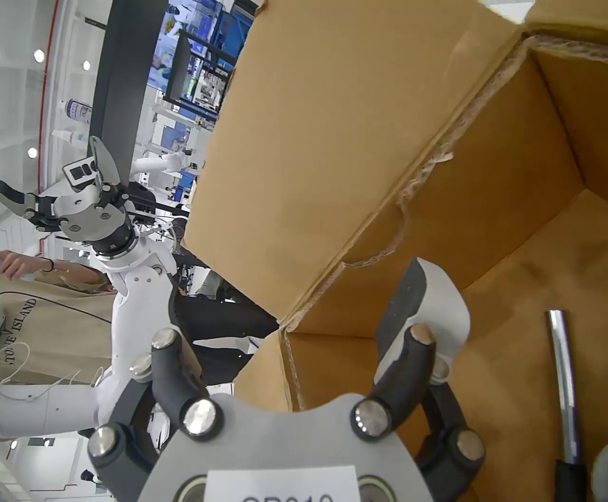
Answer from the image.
**Given pixel <115, 219> and pixel <102, 449>, return the one closer to the camera.**
Pixel <102, 449>.

**Distance of pixel <138, 388> from camera < 20 centimetres? Yes or no?**
Yes.

**what depth is pixel <415, 250> at**
17.6 centimetres.

